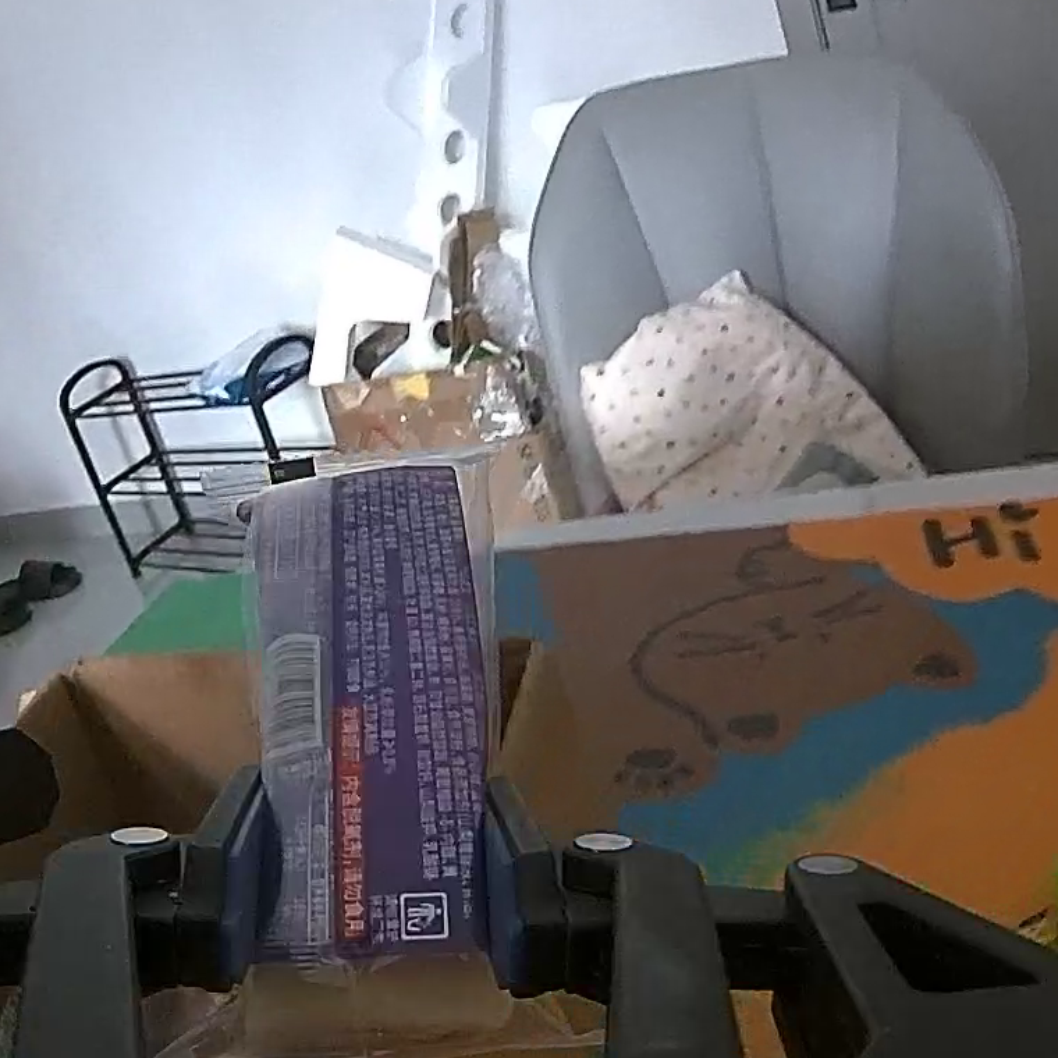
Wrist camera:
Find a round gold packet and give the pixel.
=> This image doesn't seem to have a round gold packet in it.
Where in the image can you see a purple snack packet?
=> (373, 699)
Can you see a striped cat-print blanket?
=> no
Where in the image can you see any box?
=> (128, 741)
